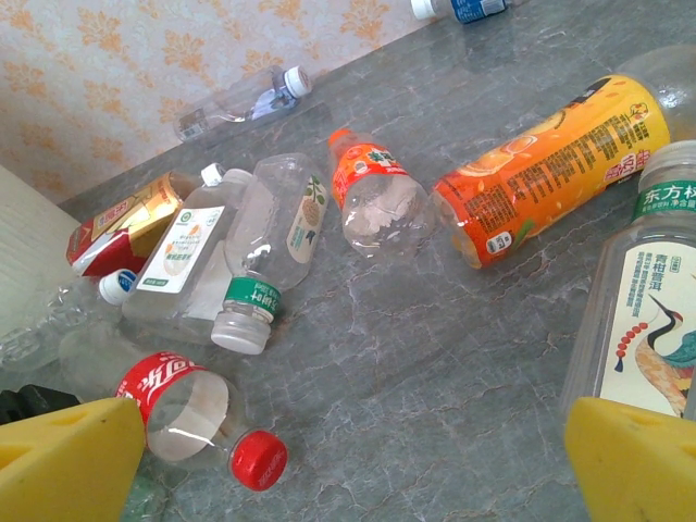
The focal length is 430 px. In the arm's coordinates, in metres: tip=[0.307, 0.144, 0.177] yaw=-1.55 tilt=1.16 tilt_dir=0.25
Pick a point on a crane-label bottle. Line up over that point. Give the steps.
Crane-label bottle: at (653, 293)
Where the gripper would land: (507, 504)
Error right in the picture ≈ 0.085 m
Error up in the picture ≈ 0.066 m
Picture right, in the arm's axes = (cos(yaw), sin(yaw)) = (cos(-1.55), sin(-1.55)) = (0.021, -1.000)
Picture up, in the arm's axes = (-sin(yaw), cos(yaw)) = (1.000, 0.021)
Move = error right * picture right + error up * picture up = 0.085 * (0.021, -1.000) + 0.066 * (1.000, 0.021) = (0.068, -0.084) m
Goal = tip + move = (0.307, 0.144) + (0.068, -0.084) = (0.375, 0.060) m
Distance to move = sqrt(0.068^2 + (-0.084)^2) = 0.108 m
Lined up already (within 0.02 m)? 0.108 >= 0.02, so no
